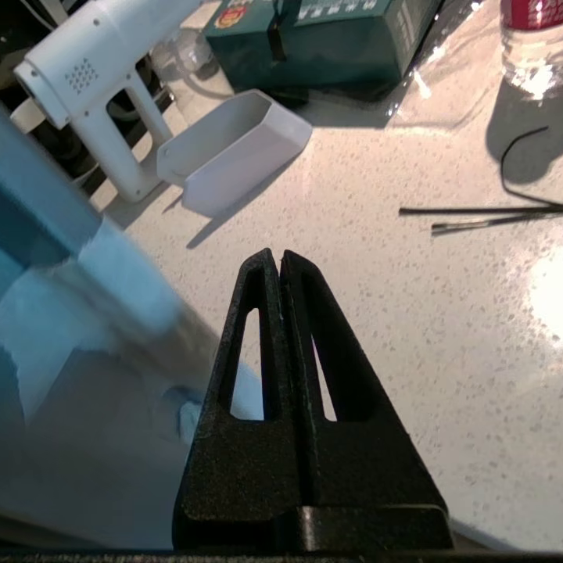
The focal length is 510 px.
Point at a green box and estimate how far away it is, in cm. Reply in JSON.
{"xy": [320, 32], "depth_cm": 52.5}
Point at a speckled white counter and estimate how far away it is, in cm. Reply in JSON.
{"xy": [437, 375], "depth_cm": 33.8}
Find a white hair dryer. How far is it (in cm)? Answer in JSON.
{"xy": [101, 71], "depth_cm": 52.5}
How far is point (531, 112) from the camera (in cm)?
43.5
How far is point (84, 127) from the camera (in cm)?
55.6
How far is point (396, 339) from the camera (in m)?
0.365
